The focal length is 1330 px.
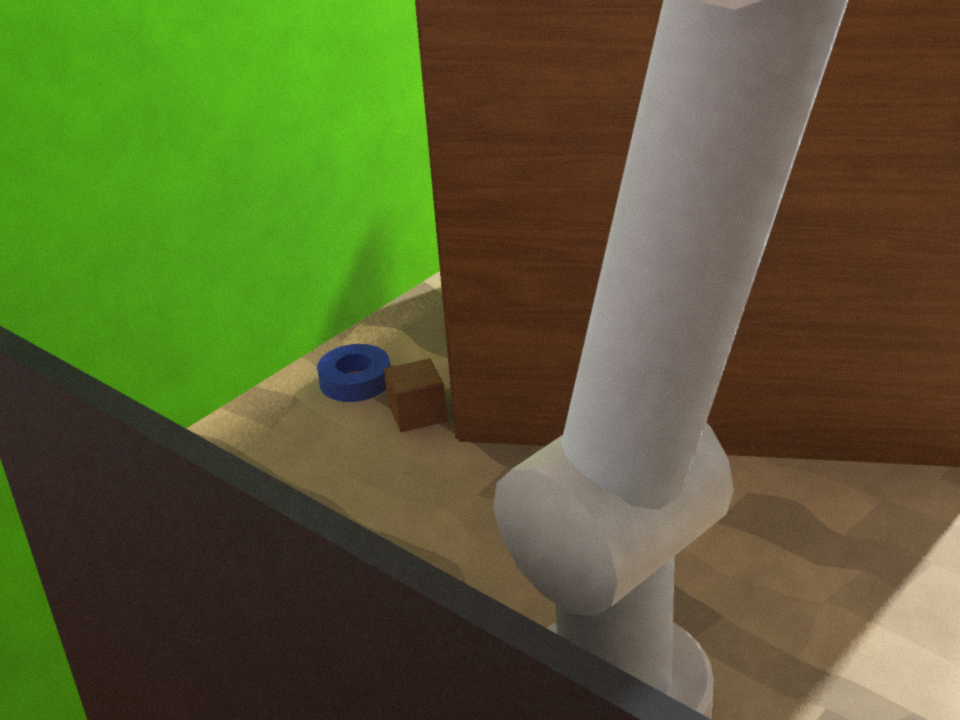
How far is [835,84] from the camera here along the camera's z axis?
89.2 centimetres

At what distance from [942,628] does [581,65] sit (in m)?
0.46

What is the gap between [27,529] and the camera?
3.496 feet

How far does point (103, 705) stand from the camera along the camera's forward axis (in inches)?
45.10

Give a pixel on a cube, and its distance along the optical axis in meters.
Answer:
(415, 395), 1.114 meters

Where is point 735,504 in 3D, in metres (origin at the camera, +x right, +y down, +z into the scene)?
(0.197, 0.111, 1.027)

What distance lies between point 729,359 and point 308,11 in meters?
0.69

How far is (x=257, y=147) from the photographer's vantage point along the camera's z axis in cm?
146.3

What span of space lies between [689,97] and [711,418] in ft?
1.78

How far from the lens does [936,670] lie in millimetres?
876

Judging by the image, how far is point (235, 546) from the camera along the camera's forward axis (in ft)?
2.71

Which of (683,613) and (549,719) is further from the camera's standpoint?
(683,613)

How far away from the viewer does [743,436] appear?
1.06 metres

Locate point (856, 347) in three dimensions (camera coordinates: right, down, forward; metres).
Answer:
(0.283, -0.009, 1.002)

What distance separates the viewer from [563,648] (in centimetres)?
66.5

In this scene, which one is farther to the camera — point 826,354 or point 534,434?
point 534,434

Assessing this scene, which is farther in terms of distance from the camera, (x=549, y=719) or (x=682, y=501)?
(x=682, y=501)

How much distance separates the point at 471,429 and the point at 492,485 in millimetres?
62
